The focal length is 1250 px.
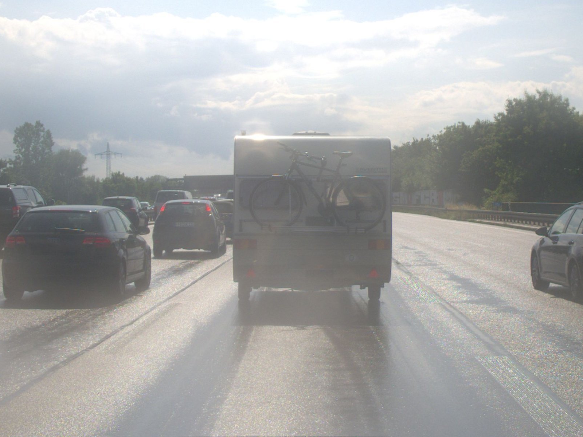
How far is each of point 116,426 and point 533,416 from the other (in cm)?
285

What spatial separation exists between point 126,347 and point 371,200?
8.20 metres

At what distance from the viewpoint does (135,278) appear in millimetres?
18414

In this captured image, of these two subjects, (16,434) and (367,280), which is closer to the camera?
(16,434)

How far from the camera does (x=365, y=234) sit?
16.3 m

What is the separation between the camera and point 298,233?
53.2 ft

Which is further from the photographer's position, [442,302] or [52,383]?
[442,302]

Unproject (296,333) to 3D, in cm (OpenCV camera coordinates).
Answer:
(5, 128, 1397)

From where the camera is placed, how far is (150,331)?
1403cm

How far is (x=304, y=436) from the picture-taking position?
793 centimetres

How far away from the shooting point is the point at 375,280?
16.7 meters

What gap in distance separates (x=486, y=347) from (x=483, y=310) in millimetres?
4320

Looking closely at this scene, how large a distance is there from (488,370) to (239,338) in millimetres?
3423

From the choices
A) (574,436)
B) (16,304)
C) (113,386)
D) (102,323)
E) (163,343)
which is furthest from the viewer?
(16,304)

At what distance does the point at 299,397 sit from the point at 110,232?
28.1ft

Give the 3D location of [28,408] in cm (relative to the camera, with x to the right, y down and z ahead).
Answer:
(-188, 135, 893)

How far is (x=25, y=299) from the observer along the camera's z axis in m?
18.0

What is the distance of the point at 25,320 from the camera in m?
15.1

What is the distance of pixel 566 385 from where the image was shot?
10063 millimetres

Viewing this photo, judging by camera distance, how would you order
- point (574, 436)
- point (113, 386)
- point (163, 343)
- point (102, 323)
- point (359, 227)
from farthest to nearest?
point (359, 227)
point (102, 323)
point (163, 343)
point (113, 386)
point (574, 436)

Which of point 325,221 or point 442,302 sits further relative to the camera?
point 442,302

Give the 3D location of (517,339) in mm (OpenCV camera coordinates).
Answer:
(2389, 1270, 13204)

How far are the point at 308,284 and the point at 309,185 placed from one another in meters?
1.40
